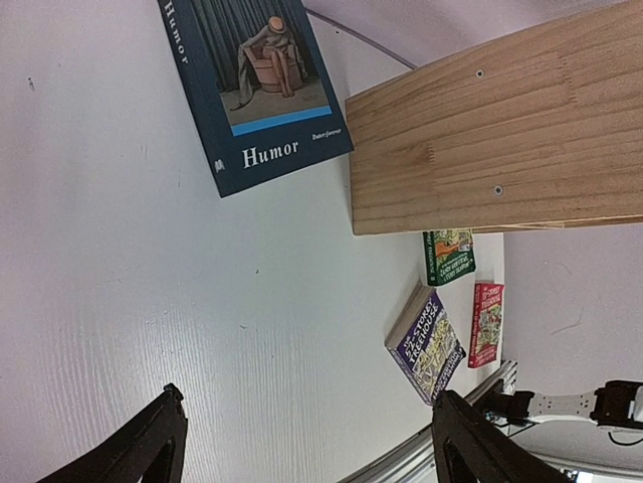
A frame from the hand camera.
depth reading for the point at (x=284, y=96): 35.5 centimeters
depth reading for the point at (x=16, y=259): 21.4 centimeters
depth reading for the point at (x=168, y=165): 31.0 centimeters
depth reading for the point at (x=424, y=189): 37.6 centimeters
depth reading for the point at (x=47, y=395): 21.8 centimeters
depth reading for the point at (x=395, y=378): 51.3 centimeters
